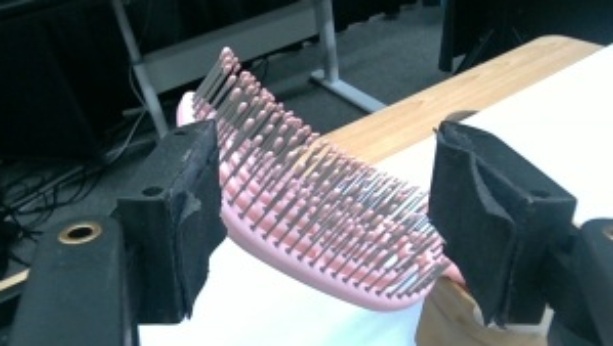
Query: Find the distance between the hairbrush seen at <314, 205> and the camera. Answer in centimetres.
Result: 15 centimetres.
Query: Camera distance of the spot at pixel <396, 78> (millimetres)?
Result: 1879 millimetres.
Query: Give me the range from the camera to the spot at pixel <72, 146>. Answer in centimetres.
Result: 152 centimetres.
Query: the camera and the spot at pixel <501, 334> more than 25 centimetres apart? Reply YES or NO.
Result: NO.
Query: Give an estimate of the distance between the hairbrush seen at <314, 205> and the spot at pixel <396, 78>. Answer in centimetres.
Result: 182 centimetres.
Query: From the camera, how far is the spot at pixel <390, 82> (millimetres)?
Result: 1854 millimetres.
